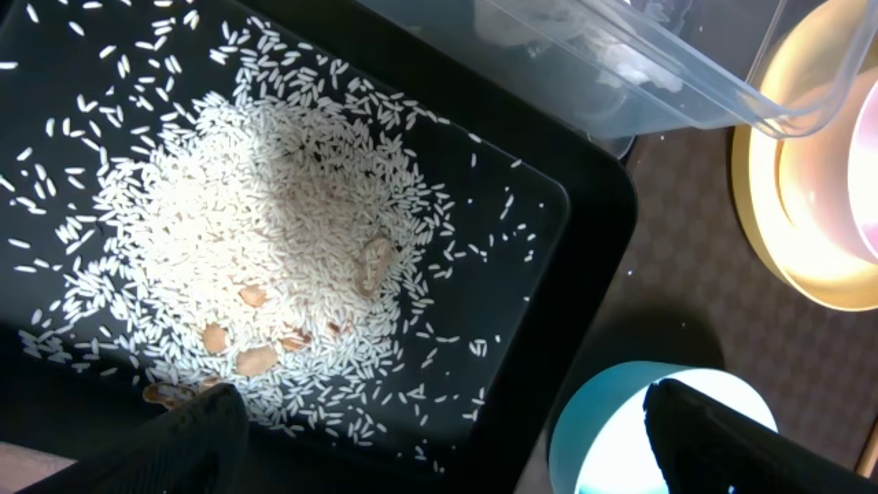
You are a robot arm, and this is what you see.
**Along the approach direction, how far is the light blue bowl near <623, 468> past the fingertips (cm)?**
The light blue bowl near <623, 468> is 10.3 cm ahead.

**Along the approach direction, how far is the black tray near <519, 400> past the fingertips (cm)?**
The black tray near <519, 400> is 9.2 cm ahead.

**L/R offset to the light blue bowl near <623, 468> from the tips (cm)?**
10.5 cm to the right, roughly.

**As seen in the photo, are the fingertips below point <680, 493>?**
No.

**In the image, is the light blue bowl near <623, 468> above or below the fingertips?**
In the image, the light blue bowl near <623, 468> is below the fingertips.

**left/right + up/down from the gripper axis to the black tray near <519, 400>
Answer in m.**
The alignment correction needed for the black tray near <519, 400> in the gripper's frame is 0.038 m to the right and 0.090 m down.

